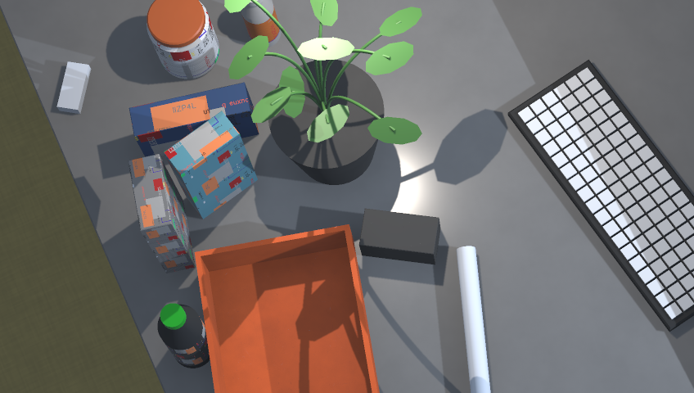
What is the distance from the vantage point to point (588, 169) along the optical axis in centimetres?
269.6

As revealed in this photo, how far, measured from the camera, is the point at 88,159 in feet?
9.115

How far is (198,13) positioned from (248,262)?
1.080ft

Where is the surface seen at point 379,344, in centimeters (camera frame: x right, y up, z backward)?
(4.1, -18.9, -266.6)

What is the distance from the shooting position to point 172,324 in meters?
2.523

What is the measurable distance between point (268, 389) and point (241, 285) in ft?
0.470

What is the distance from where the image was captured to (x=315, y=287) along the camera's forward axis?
8.836ft

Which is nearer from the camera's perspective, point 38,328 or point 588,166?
point 588,166

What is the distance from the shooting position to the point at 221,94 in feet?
8.832

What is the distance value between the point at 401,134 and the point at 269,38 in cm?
41.5

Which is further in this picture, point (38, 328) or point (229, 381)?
point (38, 328)

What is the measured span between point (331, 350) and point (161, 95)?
0.425 meters

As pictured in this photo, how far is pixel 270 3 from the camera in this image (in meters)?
2.713

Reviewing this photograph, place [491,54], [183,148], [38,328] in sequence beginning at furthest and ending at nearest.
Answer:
1. [38,328]
2. [491,54]
3. [183,148]

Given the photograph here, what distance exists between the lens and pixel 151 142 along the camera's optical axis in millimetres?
2717

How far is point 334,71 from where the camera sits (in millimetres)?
2644

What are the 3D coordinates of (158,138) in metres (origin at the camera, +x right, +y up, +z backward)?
(-0.246, 0.075, -2.708)
